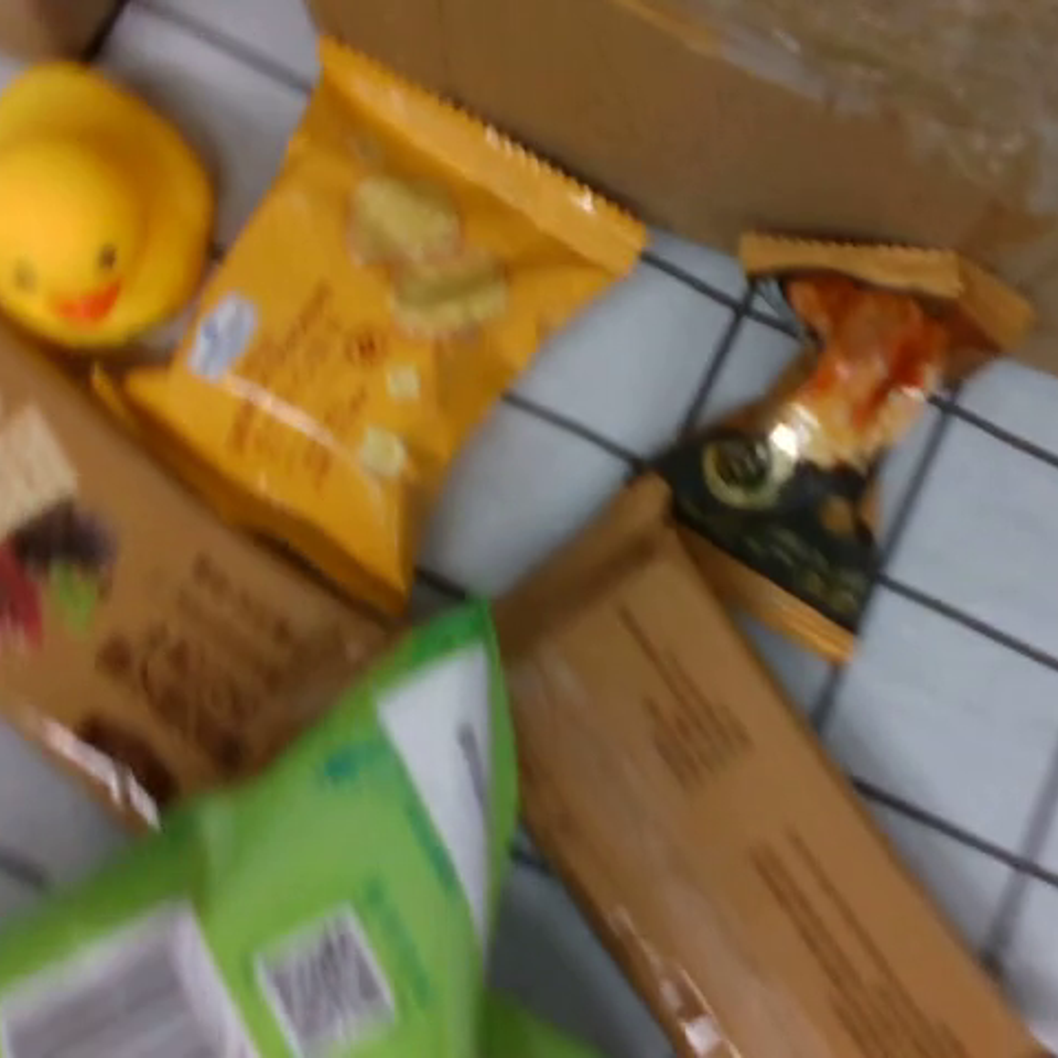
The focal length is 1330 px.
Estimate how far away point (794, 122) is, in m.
0.211
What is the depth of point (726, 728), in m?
0.251
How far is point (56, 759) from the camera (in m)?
0.243
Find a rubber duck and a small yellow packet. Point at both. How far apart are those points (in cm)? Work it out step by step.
Rubber duck: at (82, 199), depth ~ 24.0 cm
Small yellow packet: at (358, 309), depth ~ 25.5 cm
Offset across the image ~ 4.8 cm
Depth offset = 25.5 - 24.0 = 1.5 cm
Total distance = sqrt(offset across the image**2 + depth offset**2) = sqrt(4.8**2 + 1.5**2) = 5.0 cm
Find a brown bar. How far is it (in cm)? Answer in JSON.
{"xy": [743, 838], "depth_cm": 24.7}
